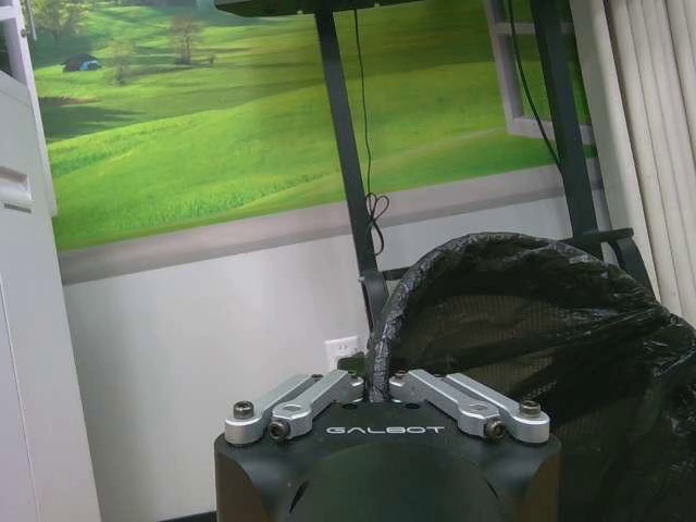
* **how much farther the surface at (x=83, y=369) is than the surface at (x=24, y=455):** 0.34 meters
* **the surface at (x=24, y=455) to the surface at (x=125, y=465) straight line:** 0.39 meters
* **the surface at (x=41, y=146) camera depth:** 0.88 meters
